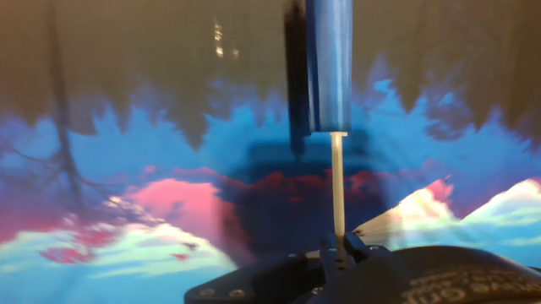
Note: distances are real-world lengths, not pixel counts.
Prompt: Kindly provide the distance between pixel [110, 63] and pixel [307, 134]. No need to be exact. Use a full sentence.
Response: Between pixel [110, 63] and pixel [307, 134], the distance is 25 cm.

Prompt: What distance separates pixel [361, 78] from the camera? No need to be exact. Use a full sentence.
Response: The depth of pixel [361, 78] is 49 cm.

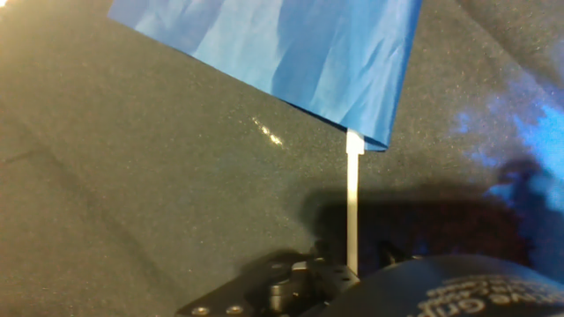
Prompt: Kindly provide the distance between the tablecloth seen at [132, 176] and the flag seen at [291, 53]. No need to be exact. Use a full sentence.
Response: Between the tablecloth seen at [132, 176] and the flag seen at [291, 53], the distance is 11 cm.

Prompt: What distance separates the tablecloth seen at [132, 176] from the camera? No need to be exact. Use a full sentence.
Response: The depth of the tablecloth seen at [132, 176] is 23 cm.

